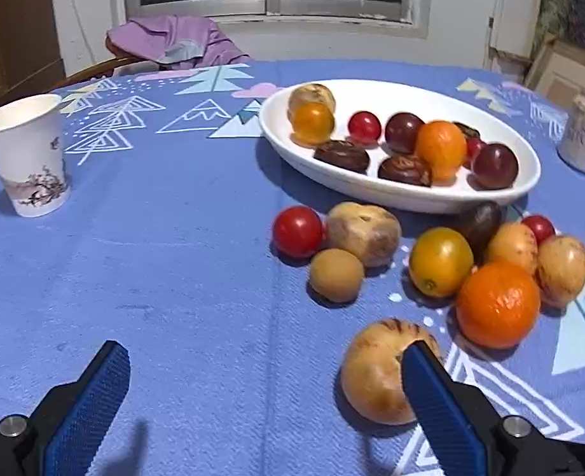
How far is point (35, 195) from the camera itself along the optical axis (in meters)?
0.254

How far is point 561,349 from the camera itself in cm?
18.2

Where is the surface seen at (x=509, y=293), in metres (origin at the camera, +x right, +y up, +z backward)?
(0.106, -0.026, -0.168)

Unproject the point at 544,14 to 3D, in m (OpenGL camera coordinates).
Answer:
(1.084, 0.937, -1.197)

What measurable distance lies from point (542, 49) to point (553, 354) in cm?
160.9

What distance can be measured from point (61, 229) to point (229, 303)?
148 mm

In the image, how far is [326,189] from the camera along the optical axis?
11.68 inches

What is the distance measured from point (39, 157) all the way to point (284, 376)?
9.08 inches

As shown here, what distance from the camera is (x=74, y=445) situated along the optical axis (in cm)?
6.7

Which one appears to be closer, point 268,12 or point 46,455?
point 46,455

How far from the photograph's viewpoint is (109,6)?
109.9 centimetres

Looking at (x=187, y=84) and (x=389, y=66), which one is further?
(x=389, y=66)

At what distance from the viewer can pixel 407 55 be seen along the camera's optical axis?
1.357 metres

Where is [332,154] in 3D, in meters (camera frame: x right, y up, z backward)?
(0.030, 0.060, -0.281)

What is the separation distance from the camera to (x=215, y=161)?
0.332m

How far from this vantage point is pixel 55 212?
0.878 ft

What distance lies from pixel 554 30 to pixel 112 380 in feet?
6.222

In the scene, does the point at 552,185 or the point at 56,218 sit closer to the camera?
the point at 56,218

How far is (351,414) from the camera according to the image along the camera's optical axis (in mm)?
158

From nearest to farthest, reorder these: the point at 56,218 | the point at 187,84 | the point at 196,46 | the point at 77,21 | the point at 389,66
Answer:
the point at 56,218 < the point at 187,84 < the point at 389,66 < the point at 196,46 < the point at 77,21

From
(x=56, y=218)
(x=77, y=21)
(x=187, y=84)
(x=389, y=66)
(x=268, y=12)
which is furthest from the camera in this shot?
(x=268, y=12)

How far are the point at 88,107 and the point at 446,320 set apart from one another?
0.488 m

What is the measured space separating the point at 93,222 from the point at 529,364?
11.66 inches
